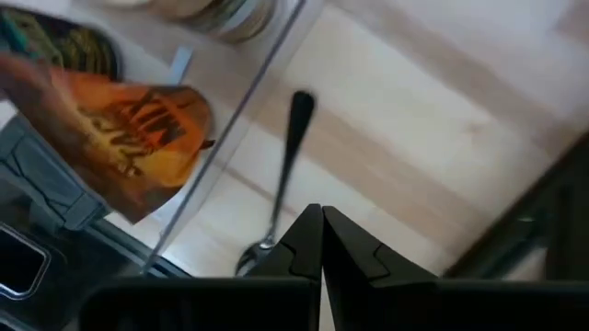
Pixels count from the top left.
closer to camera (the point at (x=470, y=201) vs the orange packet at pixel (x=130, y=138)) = orange packet at pixel (x=130, y=138)
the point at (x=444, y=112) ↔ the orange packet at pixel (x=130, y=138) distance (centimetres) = 18.4
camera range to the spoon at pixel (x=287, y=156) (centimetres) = 21.4
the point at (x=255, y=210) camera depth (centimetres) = 22.9
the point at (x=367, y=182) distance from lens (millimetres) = 211
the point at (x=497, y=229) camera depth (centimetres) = 20.1
